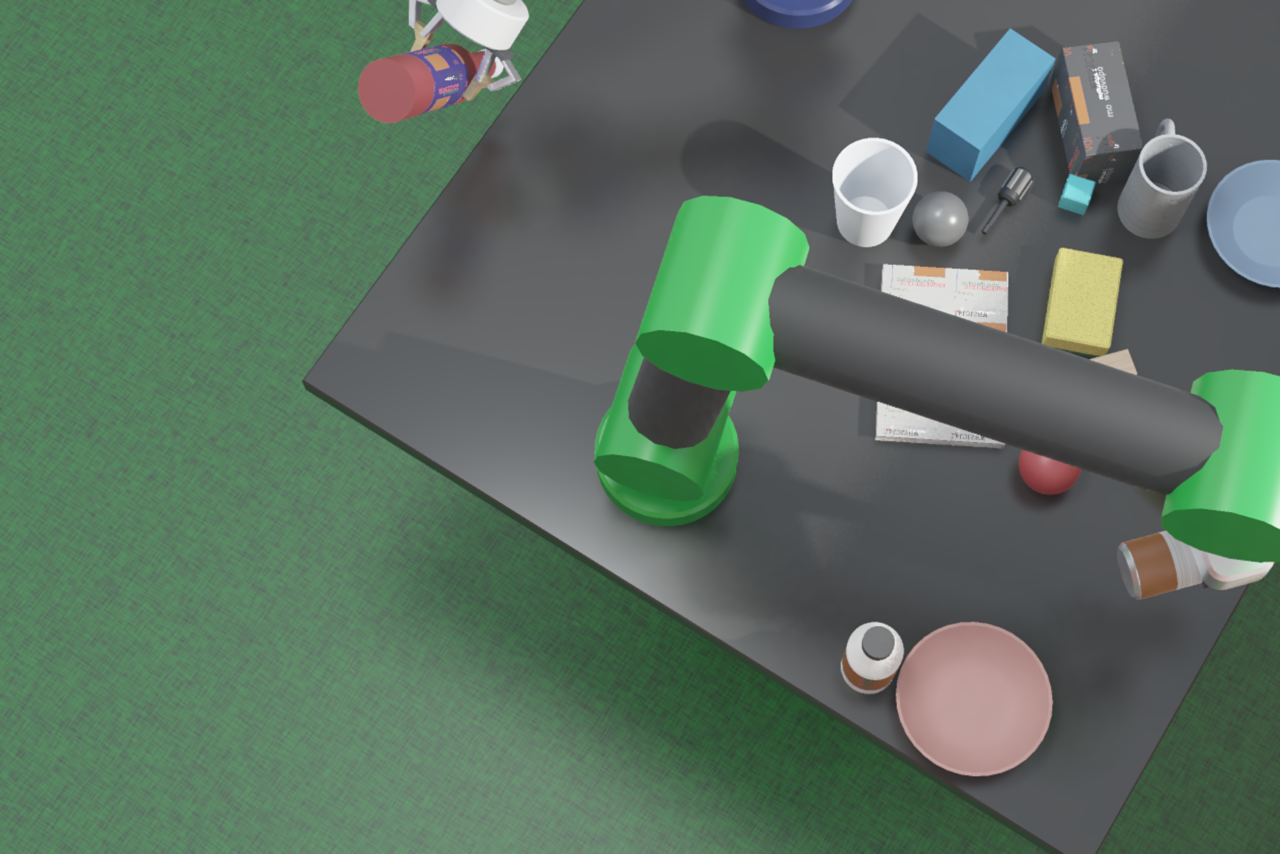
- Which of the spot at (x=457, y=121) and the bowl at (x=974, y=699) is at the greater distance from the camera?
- The spot at (x=457, y=121).
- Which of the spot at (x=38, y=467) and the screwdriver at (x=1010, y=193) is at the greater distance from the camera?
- The spot at (x=38, y=467).
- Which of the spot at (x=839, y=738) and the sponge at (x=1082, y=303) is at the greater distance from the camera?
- The spot at (x=839, y=738).
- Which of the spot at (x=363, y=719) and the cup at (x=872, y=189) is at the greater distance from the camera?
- The spot at (x=363, y=719).
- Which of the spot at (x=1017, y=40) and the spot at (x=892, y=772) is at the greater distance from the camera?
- The spot at (x=892, y=772).
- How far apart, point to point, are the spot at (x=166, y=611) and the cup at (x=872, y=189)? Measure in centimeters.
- 122cm.
